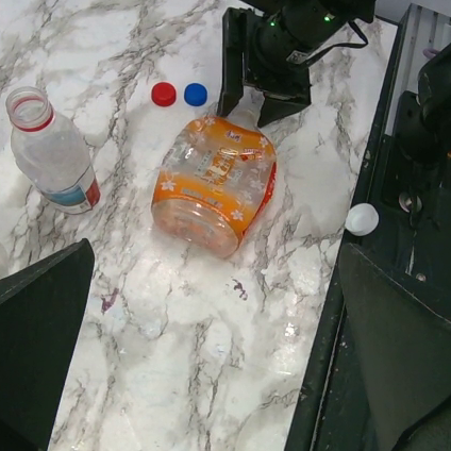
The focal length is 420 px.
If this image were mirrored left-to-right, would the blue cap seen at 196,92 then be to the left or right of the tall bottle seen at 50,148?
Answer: left
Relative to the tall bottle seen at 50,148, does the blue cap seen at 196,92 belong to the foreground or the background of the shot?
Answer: the background
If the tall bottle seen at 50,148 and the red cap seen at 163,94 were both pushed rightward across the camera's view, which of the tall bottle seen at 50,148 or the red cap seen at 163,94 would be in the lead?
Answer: the red cap
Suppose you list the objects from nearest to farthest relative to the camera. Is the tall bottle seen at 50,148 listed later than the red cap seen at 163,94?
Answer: no
